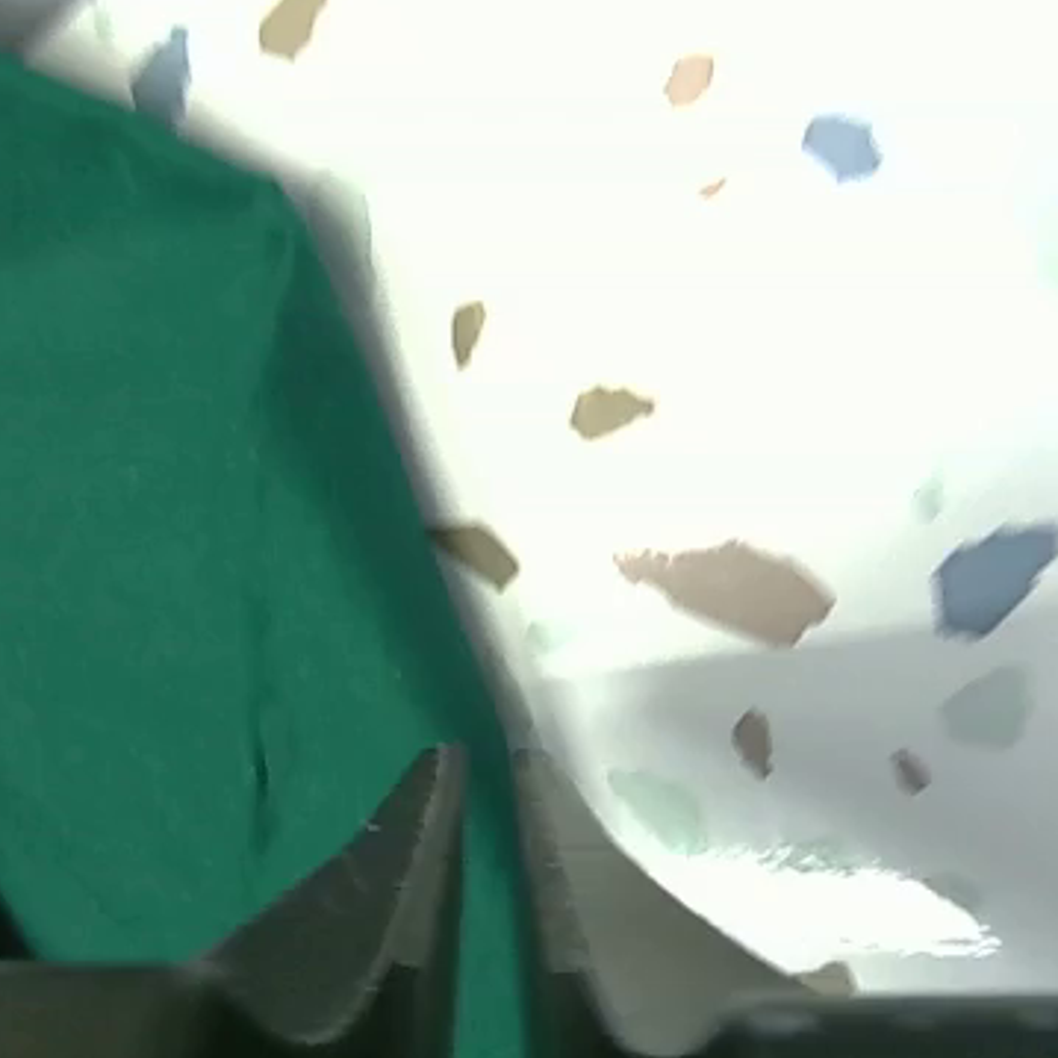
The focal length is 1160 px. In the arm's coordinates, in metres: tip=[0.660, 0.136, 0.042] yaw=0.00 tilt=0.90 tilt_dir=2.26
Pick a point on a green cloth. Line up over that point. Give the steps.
Green cloth: at (113, 640)
Where the gripper would land: (580, 735)
Gap right in the picture ≈ -0.106 m
Gap up in the picture ≈ -0.001 m
Picture right, in the arm's axes = (cos(yaw), sin(yaw)) = (cos(0.00), sin(0.00)) = (1.000, 0.000)
Picture up, in the arm's axes = (-sin(yaw), cos(yaw)) = (0.000, 1.000)
Move = gap right × picture right + gap up × picture up = -0.106 × (1.000, 0.000) + (-0.001) × (0.000, 1.000) = (-0.106, -0.001) m
Goal = tip + move = (0.660, 0.136) + (-0.106, -0.001) = (0.554, 0.135) m
Distance to move = √((-0.106)² + (-0.001)²) = 0.106 m
Lined up to begin with (within 0.02 m)? 0.106 ≥ 0.02, so no
